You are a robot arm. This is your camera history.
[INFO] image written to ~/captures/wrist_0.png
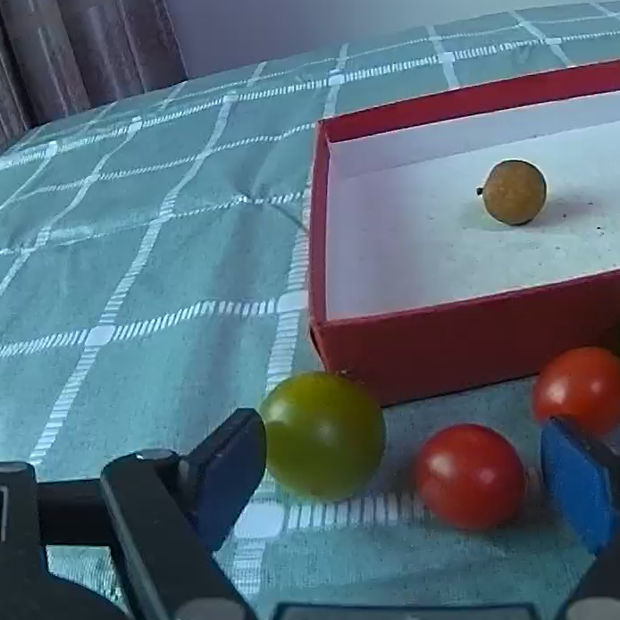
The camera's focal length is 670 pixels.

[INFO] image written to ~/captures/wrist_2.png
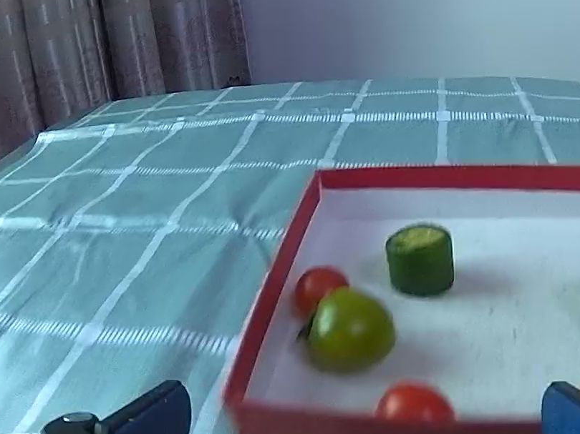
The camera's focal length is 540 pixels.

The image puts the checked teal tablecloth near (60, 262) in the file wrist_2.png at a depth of 12 inches.
